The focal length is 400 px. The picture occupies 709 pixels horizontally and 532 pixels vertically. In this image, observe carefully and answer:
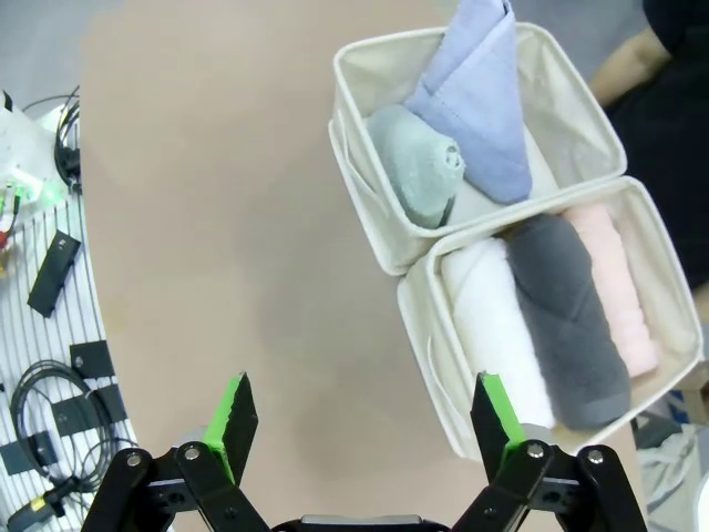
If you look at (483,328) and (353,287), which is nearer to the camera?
(483,328)

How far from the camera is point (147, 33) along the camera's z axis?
20.62 inches

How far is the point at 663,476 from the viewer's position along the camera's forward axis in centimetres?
80.3

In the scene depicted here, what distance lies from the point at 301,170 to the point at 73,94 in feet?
1.997

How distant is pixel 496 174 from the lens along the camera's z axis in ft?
1.457

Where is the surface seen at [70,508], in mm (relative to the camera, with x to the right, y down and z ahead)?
(-489, 397, 477)

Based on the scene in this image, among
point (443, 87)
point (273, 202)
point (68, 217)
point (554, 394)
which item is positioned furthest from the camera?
point (68, 217)

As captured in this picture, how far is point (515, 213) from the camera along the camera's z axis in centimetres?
33.1

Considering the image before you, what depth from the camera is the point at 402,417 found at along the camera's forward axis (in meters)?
0.427

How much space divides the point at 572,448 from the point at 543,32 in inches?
18.18

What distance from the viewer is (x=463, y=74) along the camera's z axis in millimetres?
375

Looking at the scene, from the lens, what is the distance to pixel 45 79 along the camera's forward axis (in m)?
1.415

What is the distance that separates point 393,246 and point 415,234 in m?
0.101

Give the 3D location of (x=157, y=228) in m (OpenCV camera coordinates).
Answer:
(-0.246, -0.058, 0.456)

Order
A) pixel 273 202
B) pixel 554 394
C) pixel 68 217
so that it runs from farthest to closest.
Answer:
pixel 68 217
pixel 273 202
pixel 554 394

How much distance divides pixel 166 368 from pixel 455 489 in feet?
1.189

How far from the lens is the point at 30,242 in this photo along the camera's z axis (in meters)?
0.585

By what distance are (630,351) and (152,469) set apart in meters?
0.470

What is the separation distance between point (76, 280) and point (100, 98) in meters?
0.310

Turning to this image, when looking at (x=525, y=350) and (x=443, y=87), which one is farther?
(x=443, y=87)

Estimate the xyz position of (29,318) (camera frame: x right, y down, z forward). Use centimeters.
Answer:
(-59.5, 7.8, 55.8)

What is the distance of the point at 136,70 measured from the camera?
50.6cm

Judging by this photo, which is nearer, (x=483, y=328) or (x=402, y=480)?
(x=483, y=328)
